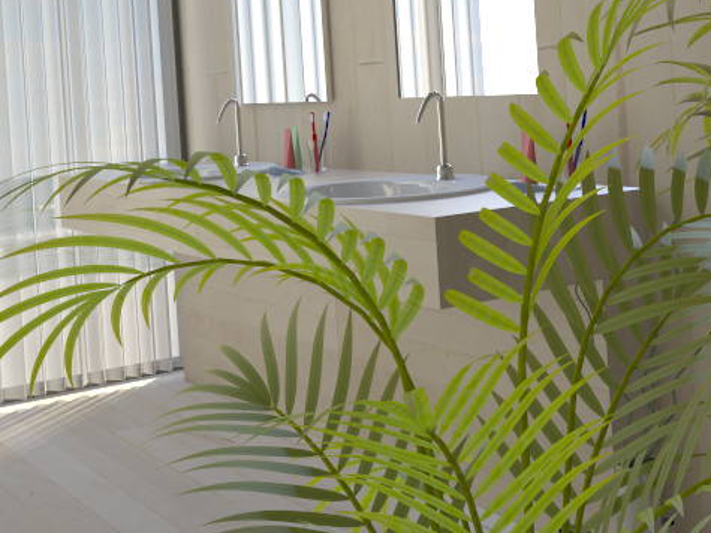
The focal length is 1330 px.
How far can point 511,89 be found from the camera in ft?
10.4

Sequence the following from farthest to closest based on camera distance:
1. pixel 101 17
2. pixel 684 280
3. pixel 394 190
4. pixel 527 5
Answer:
pixel 101 17 → pixel 394 190 → pixel 527 5 → pixel 684 280

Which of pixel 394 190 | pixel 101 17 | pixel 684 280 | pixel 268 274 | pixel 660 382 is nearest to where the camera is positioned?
pixel 684 280

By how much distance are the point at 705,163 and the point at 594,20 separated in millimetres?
463

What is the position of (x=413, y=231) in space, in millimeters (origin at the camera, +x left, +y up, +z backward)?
(-114, 68, -2604)

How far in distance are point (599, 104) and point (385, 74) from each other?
944 mm

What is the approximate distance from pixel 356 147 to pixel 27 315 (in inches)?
58.5

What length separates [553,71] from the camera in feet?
9.85

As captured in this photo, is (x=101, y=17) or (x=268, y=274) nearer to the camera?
(x=268, y=274)

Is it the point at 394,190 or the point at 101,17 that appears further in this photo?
the point at 101,17

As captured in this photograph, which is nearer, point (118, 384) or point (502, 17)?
point (502, 17)

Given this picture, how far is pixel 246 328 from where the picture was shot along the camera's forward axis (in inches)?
173

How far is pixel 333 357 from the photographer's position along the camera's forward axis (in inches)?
153

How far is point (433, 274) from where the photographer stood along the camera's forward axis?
2562mm

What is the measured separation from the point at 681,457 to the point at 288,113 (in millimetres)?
3153

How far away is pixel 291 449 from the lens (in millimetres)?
1378

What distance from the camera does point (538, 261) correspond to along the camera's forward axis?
47.9 inches

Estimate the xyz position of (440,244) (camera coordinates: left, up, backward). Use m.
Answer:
(-0.16, 0.04, -2.54)

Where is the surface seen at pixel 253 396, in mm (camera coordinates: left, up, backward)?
(105, -133, -1451)

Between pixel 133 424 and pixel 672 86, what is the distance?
7.68ft

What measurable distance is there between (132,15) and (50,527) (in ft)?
6.54

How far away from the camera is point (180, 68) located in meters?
4.99

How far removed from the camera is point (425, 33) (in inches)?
137
